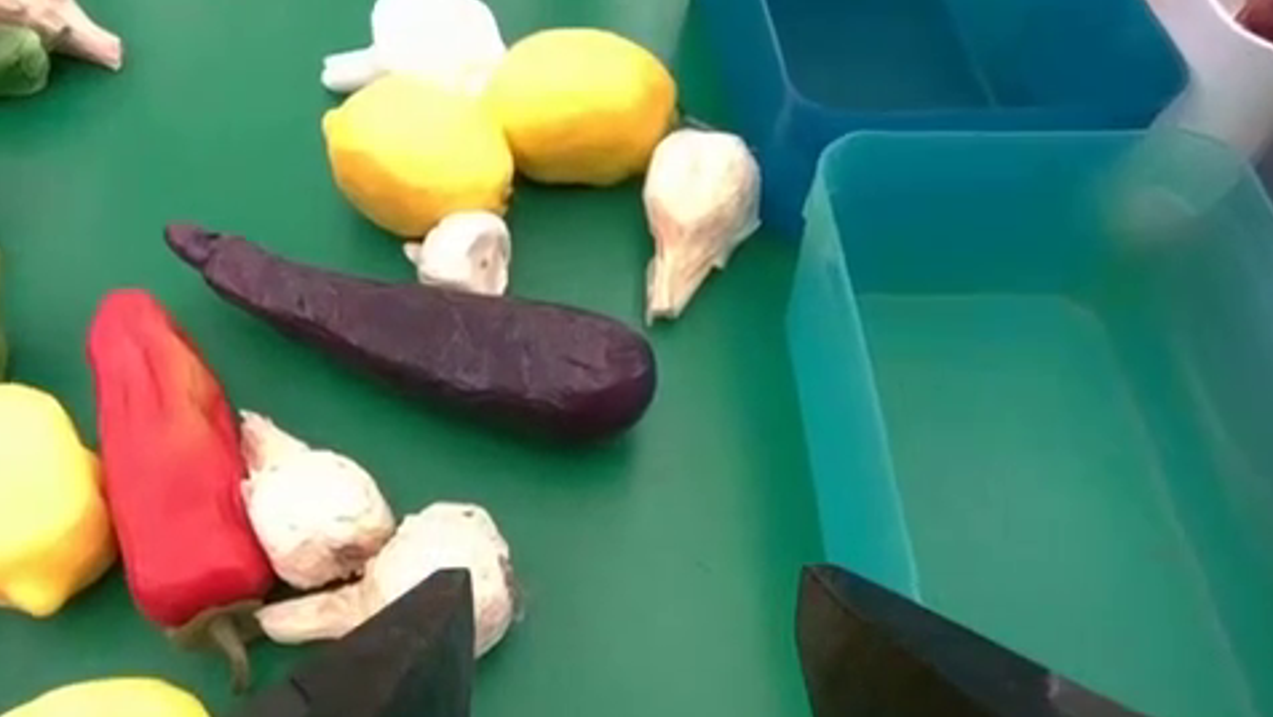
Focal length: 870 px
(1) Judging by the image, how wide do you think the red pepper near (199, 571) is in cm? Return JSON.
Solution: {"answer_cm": 3.4}
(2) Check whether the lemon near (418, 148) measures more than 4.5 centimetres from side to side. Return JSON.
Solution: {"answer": true}
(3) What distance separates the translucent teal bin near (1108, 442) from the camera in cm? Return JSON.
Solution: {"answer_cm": 27.7}
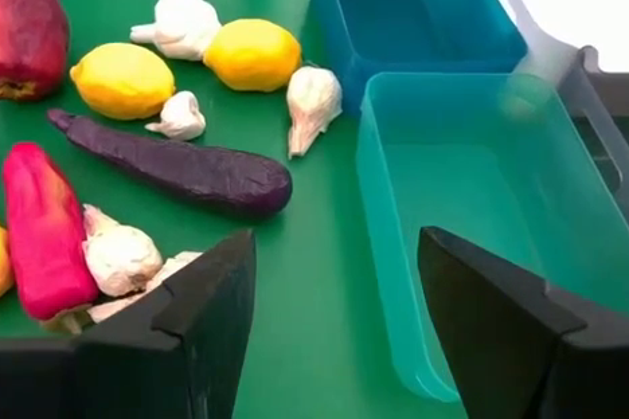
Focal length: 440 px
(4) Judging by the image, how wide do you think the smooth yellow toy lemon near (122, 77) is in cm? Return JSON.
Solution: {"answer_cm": 5.6}
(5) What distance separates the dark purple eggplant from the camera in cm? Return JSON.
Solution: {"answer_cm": 25.9}
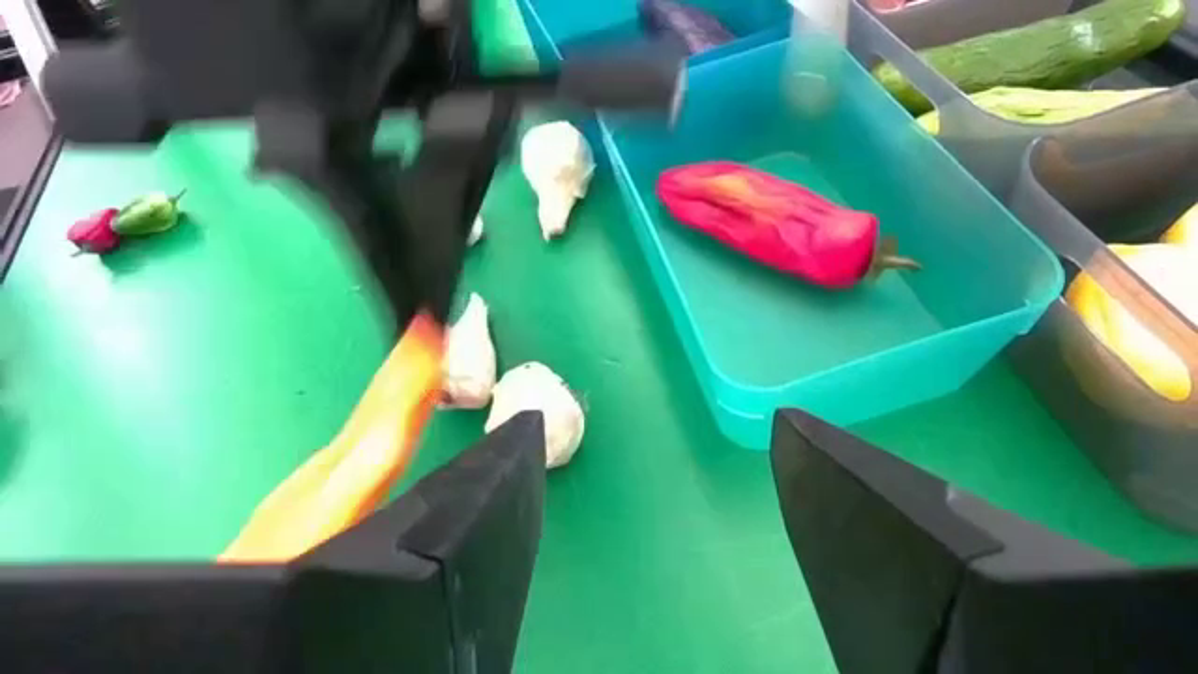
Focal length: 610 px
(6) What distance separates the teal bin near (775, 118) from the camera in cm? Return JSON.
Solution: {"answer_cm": 33.6}
